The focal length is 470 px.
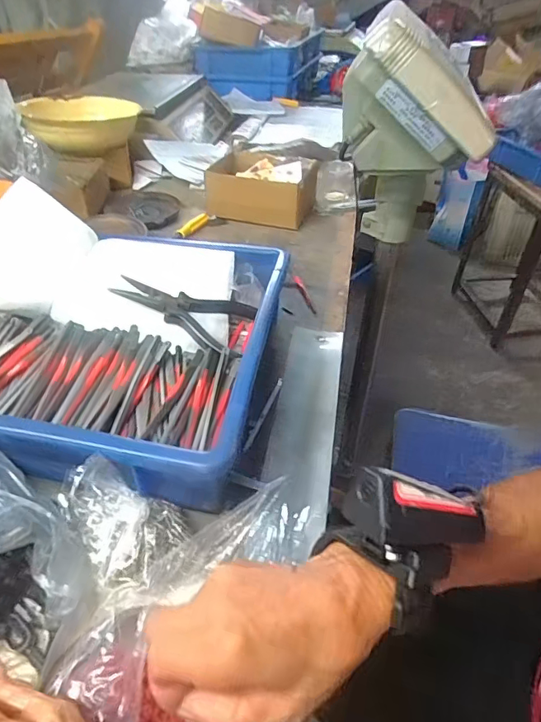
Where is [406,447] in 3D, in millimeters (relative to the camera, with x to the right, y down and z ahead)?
(291, 181, 1054)

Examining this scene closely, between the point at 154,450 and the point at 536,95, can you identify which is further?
the point at 536,95

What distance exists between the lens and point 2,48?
2.679ft

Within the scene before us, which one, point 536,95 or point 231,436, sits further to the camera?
point 536,95

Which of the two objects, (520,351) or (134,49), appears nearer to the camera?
(134,49)

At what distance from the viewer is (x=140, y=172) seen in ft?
2.703

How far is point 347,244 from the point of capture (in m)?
0.663

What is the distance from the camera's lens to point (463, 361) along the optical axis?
143.2 centimetres

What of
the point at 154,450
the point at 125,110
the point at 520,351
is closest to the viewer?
the point at 154,450

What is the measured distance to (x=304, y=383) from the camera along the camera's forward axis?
1.464 feet

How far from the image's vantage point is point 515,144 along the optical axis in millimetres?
1266

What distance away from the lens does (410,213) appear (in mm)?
599

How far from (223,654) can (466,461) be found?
0.924 metres

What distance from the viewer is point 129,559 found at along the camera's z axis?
313mm

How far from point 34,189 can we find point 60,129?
314 mm

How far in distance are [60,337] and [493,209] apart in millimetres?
1767

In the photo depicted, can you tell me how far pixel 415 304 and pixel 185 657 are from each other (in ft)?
4.812

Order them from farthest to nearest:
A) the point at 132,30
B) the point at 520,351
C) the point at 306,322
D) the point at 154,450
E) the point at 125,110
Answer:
the point at 520,351, the point at 132,30, the point at 125,110, the point at 306,322, the point at 154,450

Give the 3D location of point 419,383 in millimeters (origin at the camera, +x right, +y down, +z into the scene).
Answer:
(433, 60, 1421)

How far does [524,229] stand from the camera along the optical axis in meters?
1.594

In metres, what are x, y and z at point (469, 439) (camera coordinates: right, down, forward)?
(0.431, 0.166, 1.074)

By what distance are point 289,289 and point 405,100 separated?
236 millimetres

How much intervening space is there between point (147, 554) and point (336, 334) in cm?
28.3
